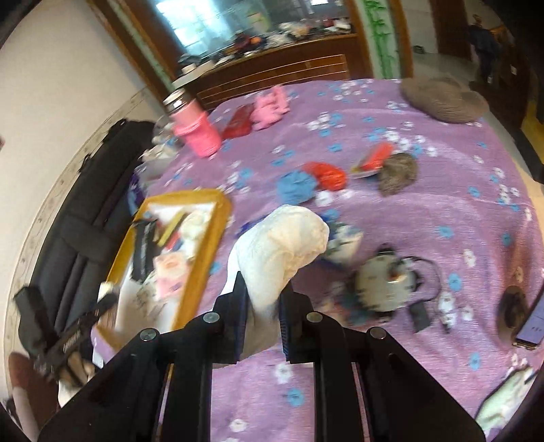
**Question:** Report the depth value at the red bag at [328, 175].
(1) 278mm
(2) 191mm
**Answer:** 1

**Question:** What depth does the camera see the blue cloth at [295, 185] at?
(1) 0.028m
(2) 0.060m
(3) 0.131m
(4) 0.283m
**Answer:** 4

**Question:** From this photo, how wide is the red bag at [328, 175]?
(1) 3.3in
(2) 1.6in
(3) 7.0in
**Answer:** 2

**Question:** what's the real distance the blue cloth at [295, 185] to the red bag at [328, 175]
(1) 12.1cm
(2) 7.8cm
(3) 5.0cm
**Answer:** 3

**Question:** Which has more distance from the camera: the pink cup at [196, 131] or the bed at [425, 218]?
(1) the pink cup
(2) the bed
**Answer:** 1

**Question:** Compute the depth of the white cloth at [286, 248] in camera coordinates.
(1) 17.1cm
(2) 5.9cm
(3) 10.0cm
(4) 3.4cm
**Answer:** 3

